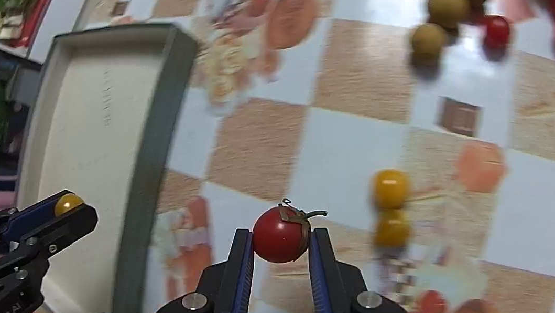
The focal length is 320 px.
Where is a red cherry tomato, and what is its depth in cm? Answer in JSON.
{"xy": [280, 235], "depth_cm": 11.8}
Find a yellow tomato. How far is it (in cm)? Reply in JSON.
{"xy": [68, 203], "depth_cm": 17.2}
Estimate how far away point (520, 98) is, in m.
0.152
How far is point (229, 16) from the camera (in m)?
0.244
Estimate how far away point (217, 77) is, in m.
0.238
